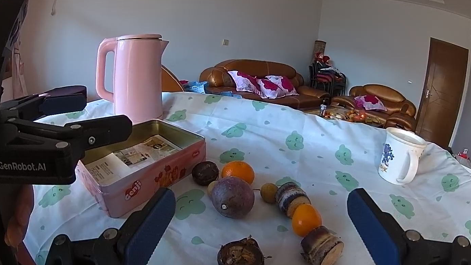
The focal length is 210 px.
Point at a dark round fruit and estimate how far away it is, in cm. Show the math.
Pixel: (205, 172)
Edge pixels: (193, 180), (216, 165)
Size in pixels = √((216 - 193)² + (180 - 165)²) = 27 px
Actual size ≈ 4.1 cm
Depth = focal length × actual size / size in pixels = 210 × 4.1 / 27 = 31.9 cm
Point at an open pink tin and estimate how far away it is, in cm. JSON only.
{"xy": [145, 180], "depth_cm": 23.1}
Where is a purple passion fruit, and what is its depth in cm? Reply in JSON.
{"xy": [233, 198], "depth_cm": 22.0}
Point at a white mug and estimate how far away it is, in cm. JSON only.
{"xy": [399, 160], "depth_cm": 33.5}
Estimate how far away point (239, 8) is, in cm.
285.4
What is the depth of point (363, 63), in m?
3.832
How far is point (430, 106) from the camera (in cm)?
303.7
